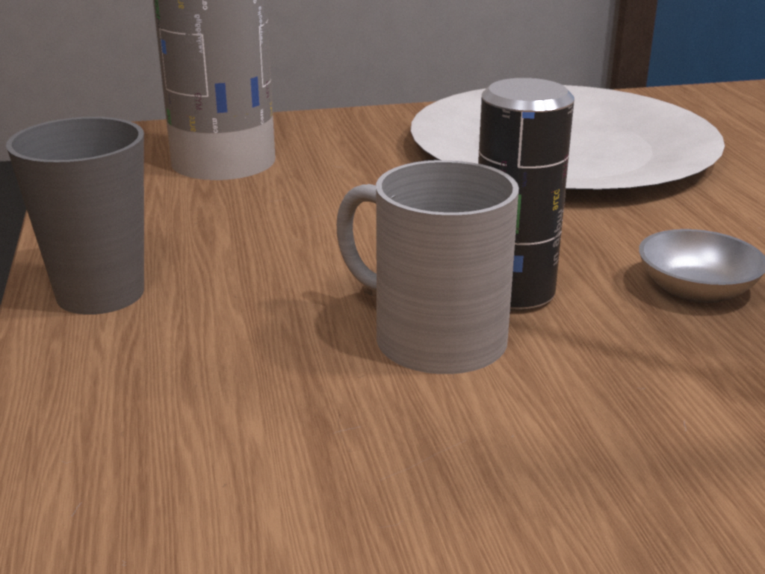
Question: Please tell me the depth of the mug located at x=438, y=262 as seen from the camera. I need it in inches. Roughly is fine. Reply in plain English.
Answer: From the lens, the mug located at x=438, y=262 is about 20 in away.

Question: nearer the camera? the cup located at x=86, y=208 or the bowl located at x=701, y=264
Reply in plain English.
Answer: For the cup located at x=86, y=208 versus the bowl located at x=701, y=264, closer to the camera is the cup.

Question: How far does point x=181, y=192 lie from the point of view of this shot, in inches? Roughly is fine. Reply in plain English.
Answer: Point x=181, y=192 lies at roughly 30 in from the camera.

Question: How far away from the viewer does point x=553, y=99 sit, in inches? Roughly is fine. Reply in plain English.
Answer: From where the picture was taken, point x=553, y=99 is about 21 in away.

Question: How do point x=118, y=245 and point x=474, y=220 compare, which is closer to the camera? Reply in plain English.
Answer: Of point x=118, y=245 and point x=474, y=220, the shallower in depth is point x=474, y=220.

Question: need distance the cup located at x=86, y=208 to the bowl located at x=701, y=264
I need it in inches. Roughly is fine. Reply in plain English.
Answer: As the crow flies, the cup located at x=86, y=208 to the bowl located at x=701, y=264 is 15 in.

Question: distance from the mug located at x=438, y=262 to the can located at x=539, y=170, in inches? Roughly is fine. Reply in plain English.
Answer: As the crow flies, the mug located at x=438, y=262 to the can located at x=539, y=170 is 4 in.

Question: For this image, determine the depth of the can located at x=539, y=170. I need it in inches. Roughly is fine. Reply in plain English.
Answer: The can located at x=539, y=170 has a depth from the camera of 22 in.

